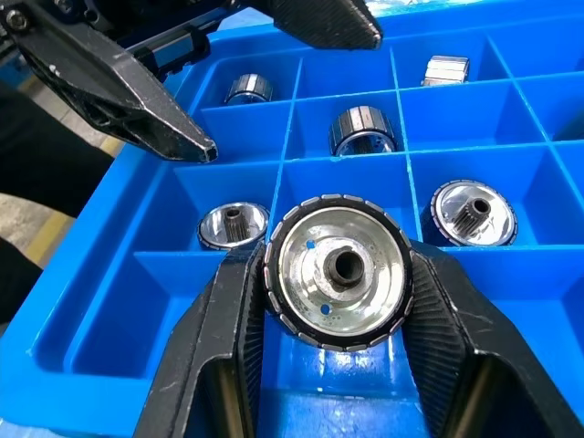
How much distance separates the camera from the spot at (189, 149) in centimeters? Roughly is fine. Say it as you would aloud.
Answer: Ten centimetres.
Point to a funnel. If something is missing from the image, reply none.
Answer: none
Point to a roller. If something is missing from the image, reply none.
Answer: (337, 270)
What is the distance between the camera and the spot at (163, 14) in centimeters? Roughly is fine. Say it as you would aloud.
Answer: Thirteen centimetres.
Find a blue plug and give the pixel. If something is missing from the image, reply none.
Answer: none
